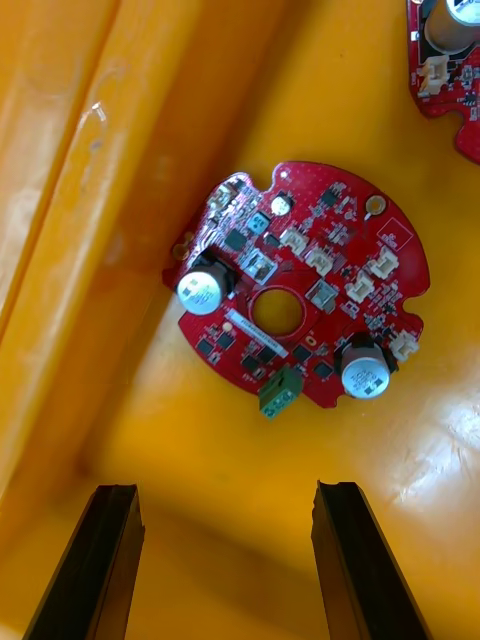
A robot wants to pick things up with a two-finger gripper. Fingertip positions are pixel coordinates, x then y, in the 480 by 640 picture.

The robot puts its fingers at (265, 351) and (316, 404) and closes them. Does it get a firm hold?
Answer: Yes

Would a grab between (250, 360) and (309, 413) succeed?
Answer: Yes

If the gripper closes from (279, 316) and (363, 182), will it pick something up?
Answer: Yes

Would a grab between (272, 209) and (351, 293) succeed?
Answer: No

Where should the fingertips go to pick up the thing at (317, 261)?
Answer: [[280, 280], [335, 213]]

